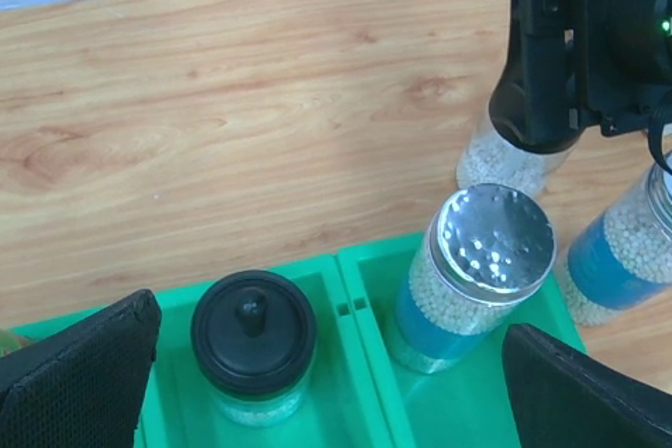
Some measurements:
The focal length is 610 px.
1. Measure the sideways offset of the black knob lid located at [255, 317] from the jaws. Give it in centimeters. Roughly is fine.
3 cm to the left
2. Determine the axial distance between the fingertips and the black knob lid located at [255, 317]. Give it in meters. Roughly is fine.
0.07 m
